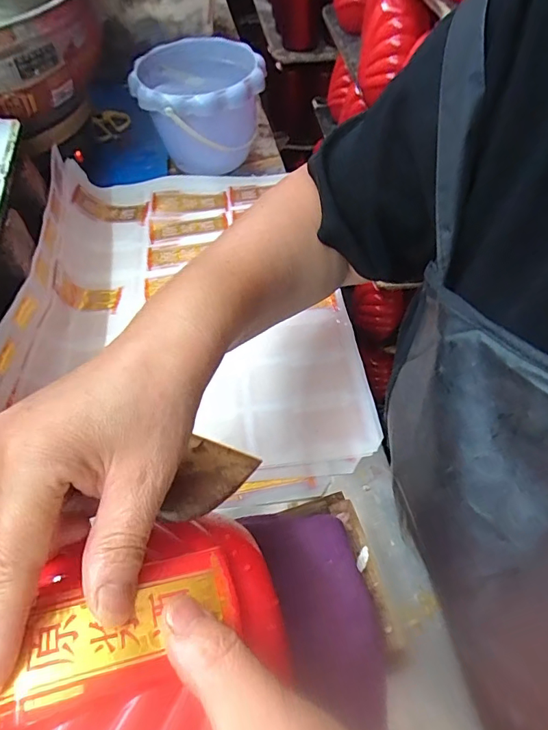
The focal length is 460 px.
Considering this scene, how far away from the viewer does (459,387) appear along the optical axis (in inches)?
8.70

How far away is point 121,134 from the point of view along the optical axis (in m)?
0.697

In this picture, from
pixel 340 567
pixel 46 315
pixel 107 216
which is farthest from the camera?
pixel 107 216

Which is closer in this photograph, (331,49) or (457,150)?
(457,150)

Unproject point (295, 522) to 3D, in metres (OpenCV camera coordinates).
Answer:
(0.014, 0.102, 0.298)

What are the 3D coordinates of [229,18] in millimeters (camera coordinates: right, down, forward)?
(-110, -854, 1127)

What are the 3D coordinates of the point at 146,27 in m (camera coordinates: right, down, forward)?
(-0.227, -0.600, 0.814)

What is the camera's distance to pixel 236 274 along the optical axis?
254mm

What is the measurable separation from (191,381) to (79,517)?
0.078 meters

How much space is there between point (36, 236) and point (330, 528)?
0.364 m

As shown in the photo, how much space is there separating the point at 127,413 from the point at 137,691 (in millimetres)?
105

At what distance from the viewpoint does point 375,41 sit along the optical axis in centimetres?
61.2

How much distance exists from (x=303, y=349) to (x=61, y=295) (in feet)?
0.813

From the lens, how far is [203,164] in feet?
1.993

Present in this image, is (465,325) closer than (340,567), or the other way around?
(465,325)

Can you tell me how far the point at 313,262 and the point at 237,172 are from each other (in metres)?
0.376

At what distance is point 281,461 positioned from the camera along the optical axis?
37.7 cm

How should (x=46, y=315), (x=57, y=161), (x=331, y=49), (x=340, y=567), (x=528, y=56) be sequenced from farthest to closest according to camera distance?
(x=331, y=49), (x=57, y=161), (x=46, y=315), (x=340, y=567), (x=528, y=56)

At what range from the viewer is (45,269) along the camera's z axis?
0.438 m

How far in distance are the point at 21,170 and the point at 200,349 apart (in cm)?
33.2

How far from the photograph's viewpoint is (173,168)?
63.2 centimetres

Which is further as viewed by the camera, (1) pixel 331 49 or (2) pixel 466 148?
(1) pixel 331 49

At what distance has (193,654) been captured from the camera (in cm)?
17.0
